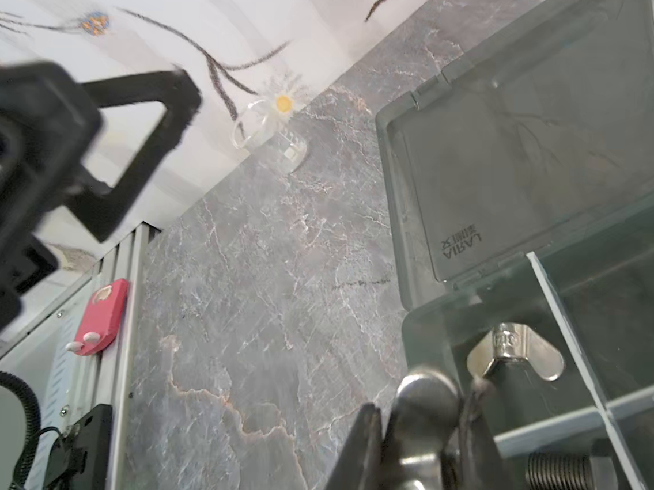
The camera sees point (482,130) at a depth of 10.8 inches.
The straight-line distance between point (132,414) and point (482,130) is 15.2 inches.
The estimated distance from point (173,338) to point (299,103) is 10.7 inches.
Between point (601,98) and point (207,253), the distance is 15.4 inches.
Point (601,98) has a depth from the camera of 8.6 inches.
